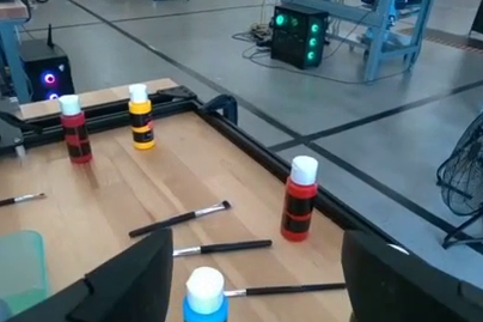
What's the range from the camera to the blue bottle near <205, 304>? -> 27.2 cm
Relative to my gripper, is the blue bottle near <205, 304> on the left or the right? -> left
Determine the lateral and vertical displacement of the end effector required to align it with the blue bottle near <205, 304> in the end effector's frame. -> 2.5 cm left, 12.2 cm down
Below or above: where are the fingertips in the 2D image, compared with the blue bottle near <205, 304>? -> above
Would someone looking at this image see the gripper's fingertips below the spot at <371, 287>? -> no
